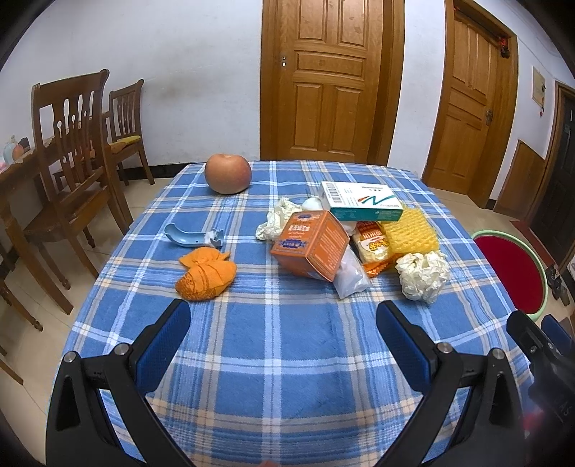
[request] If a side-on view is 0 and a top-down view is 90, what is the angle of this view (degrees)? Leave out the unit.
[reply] 39
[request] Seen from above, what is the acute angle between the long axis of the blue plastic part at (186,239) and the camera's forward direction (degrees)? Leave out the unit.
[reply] 89
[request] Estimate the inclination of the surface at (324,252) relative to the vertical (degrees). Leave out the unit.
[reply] 27
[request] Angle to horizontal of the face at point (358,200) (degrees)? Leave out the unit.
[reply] 8
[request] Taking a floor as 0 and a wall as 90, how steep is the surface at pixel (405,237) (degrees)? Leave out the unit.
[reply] 16
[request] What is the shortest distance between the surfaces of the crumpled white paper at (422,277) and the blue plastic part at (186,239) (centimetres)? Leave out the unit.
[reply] 18.3
